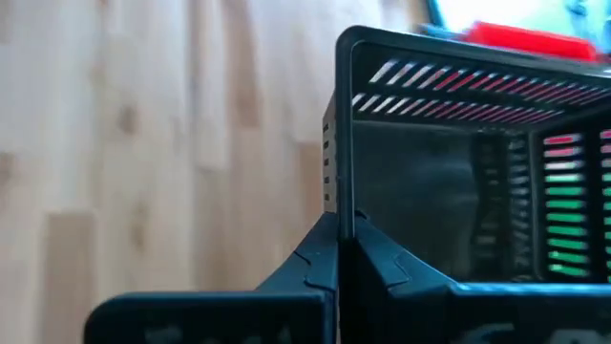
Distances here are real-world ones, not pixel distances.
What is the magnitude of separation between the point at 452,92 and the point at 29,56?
430 mm

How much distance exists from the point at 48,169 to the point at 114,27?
0.188 metres

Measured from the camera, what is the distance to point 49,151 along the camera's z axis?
316 mm

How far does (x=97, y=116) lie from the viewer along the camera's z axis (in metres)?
0.341

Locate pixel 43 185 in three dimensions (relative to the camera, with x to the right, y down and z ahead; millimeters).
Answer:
(-268, 13, 307)

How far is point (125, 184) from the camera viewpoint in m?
0.331

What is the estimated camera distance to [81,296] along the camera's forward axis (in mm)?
292

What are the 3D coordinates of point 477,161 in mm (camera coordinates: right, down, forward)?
(105, -8, 194)

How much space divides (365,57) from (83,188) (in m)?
0.331

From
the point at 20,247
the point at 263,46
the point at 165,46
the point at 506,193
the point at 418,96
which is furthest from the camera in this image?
the point at 263,46

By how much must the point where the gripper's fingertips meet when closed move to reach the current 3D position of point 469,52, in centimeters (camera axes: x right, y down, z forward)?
(5.0, -6.5, 0.8)

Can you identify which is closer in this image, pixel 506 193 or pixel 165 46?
pixel 506 193

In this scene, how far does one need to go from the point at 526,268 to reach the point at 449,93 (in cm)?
12.5

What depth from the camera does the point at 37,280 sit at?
0.935 feet

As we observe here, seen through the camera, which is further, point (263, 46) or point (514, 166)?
point (263, 46)

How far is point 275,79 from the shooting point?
429 millimetres

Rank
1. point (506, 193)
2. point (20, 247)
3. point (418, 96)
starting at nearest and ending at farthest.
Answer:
point (418, 96), point (506, 193), point (20, 247)

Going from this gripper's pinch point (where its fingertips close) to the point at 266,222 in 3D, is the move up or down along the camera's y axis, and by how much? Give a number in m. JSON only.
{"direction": "down", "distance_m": 0.040}

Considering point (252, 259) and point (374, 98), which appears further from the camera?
point (252, 259)

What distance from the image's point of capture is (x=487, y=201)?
191mm

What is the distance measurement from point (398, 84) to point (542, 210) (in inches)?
5.30

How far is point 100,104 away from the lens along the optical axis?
345mm

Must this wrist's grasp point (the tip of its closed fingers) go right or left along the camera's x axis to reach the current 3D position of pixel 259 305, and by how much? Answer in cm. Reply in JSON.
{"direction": "left", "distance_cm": 1.6}

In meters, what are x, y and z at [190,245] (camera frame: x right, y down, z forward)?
(-0.131, 0.078, 0.336)

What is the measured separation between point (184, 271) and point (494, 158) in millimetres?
305

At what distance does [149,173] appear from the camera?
342 mm

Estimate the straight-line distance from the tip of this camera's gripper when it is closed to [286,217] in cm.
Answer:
27.7
